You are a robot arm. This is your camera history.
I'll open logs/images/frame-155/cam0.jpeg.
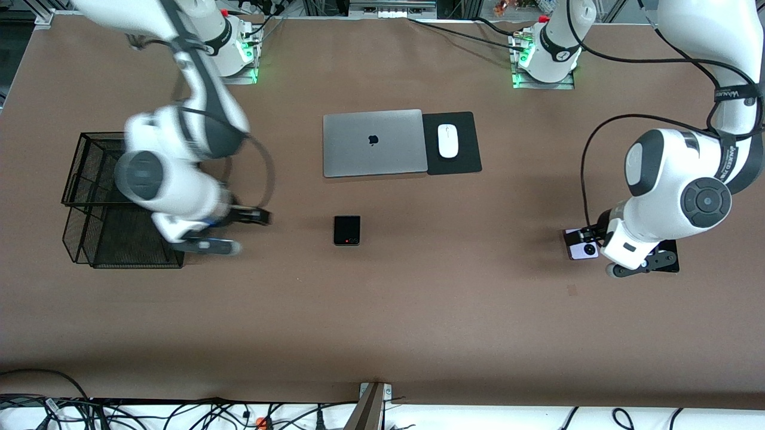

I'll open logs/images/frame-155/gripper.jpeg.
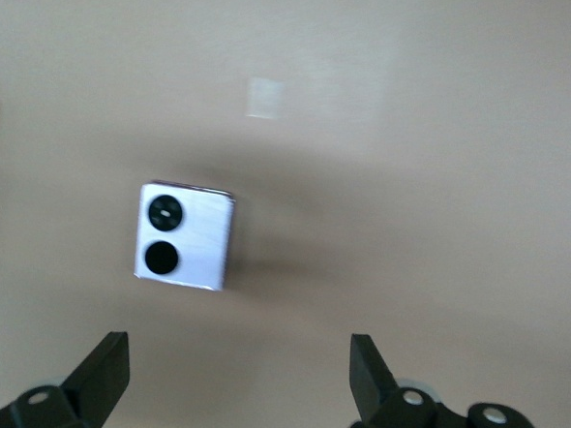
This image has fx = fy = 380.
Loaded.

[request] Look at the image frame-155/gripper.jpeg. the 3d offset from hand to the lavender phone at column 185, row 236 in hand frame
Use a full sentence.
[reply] In the tool frame, the lavender phone at column 185, row 236 is offset from the fingertips by 55 millimeters left, 19 millimeters up and 149 millimeters forward.
